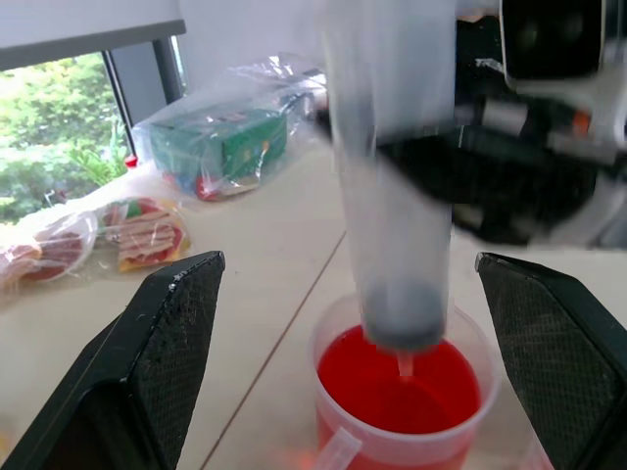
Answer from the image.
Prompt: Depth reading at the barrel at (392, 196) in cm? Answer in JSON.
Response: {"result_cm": 13.0}

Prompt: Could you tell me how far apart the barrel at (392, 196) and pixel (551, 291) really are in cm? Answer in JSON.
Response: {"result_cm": 6.6}

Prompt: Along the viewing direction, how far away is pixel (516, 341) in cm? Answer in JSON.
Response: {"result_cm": 8.3}

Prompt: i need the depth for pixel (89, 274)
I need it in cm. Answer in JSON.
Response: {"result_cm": 38.6}

